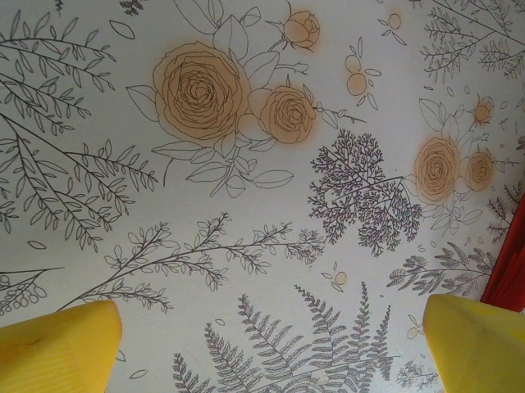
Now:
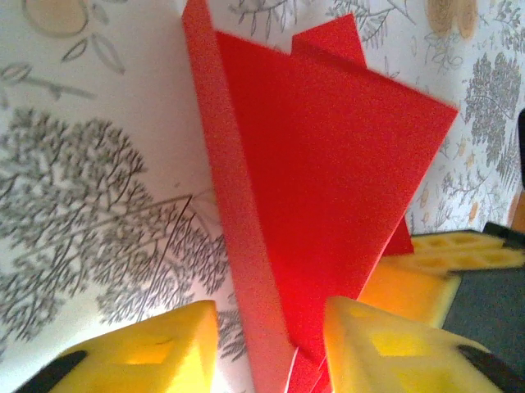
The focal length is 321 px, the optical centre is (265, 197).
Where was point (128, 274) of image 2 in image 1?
[372, 218]
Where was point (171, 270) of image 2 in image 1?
[391, 221]
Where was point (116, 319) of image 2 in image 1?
[365, 244]
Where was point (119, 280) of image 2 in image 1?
[368, 221]
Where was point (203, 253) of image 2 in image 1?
[406, 213]
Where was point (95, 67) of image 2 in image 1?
[367, 108]
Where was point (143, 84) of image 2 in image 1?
[385, 115]
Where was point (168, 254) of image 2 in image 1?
[390, 210]
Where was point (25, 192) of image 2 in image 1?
[339, 168]
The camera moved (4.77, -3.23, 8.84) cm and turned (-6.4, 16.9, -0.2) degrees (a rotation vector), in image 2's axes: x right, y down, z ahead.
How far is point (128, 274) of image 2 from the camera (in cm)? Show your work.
In image 1: (372, 218)
Lens distortion: small
Without the rotation = (372, 218) rotated by (6.4, -16.9, 0.2) degrees = (273, 182)
Parallax in x = 273 − 128 = 145 px
Pixels from centre = 273 − 265 = 8 px
Depth = (focal length × move right − pixels from centre × move ahead) ÷ parallax = (321 × 4.77 − 8 × 8.84) ÷ 145 = (1531.17 − 70.72) ÷ 145 = 1460.45 ÷ 145 = 10.1 cm
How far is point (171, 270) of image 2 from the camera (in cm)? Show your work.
In image 1: (391, 221)
Lens distortion: small
Without the rotation = (391, 221) rotated by (6.4, -16.9, 0.2) degrees = (290, 185)
Parallax in x = 290 − 171 = 119 px
Pixels from centre = 290 − 265 = 25 px
Depth = (focal length × move right − pixels from centre × move ahead) ÷ parallax = (321 × 4.77 − 25 × 8.84) ÷ 119 = (1531.17 − 221) ÷ 119 = 1310.17 ÷ 119 = 11.0 cm
